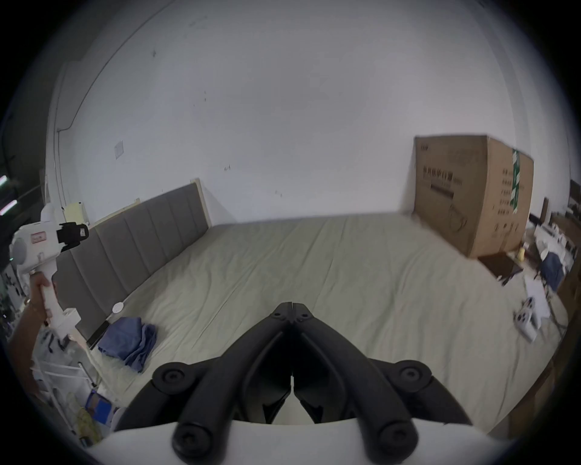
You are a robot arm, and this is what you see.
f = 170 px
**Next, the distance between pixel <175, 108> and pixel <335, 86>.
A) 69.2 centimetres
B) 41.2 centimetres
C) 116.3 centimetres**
C) 116.3 centimetres

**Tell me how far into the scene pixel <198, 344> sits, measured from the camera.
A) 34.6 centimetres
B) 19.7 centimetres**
A) 34.6 centimetres

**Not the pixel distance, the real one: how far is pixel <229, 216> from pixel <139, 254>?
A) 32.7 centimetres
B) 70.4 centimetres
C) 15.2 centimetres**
B) 70.4 centimetres

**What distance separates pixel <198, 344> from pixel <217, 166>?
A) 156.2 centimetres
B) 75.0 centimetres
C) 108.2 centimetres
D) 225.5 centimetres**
C) 108.2 centimetres

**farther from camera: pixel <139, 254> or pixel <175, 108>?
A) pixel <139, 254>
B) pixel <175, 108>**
B) pixel <175, 108>

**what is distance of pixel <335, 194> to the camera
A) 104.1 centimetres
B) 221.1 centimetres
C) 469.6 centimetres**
A) 104.1 centimetres

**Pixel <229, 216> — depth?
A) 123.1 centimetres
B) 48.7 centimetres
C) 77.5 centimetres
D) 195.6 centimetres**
A) 123.1 centimetres

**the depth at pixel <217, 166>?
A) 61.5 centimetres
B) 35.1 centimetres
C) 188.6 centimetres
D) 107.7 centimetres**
D) 107.7 centimetres

